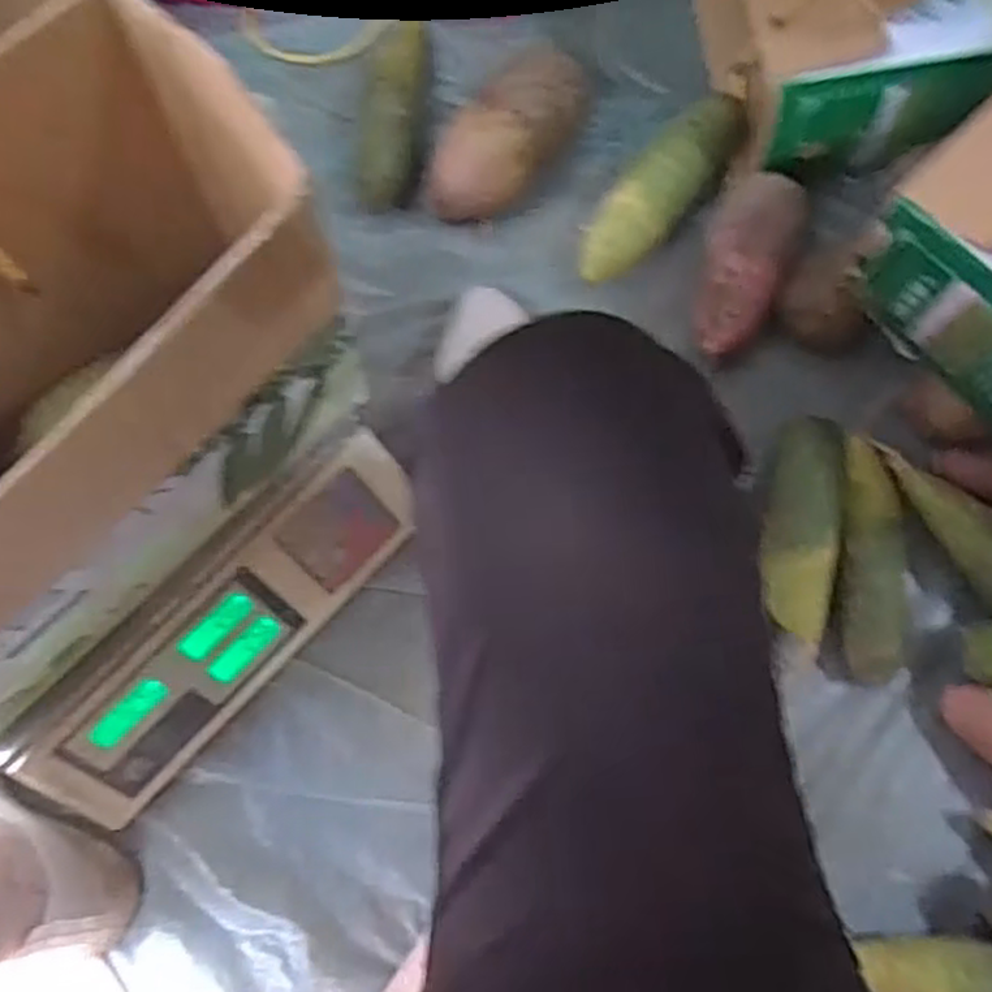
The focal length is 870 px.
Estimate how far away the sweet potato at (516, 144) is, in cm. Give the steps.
Edge pixels: (571, 54), (435, 216)
Real span ≈ 17.7 cm
Span in pixels = √((571 - 435)² + (216 - 54)²) = 212 px
Distance from the camera = focal length × real span / span in pixels = 870 × 17.7 / 212 = 72.6 cm
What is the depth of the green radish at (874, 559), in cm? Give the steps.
Edge pixels: (866, 438), (875, 685)
Real span ≈ 19.4 cm
Span in pixels = √((875 - 866)² + (685 - 438)²) = 247 px
Distance from the camera = focal length × real span / span in pixels = 870 × 19.4 / 247 = 68.3 cm
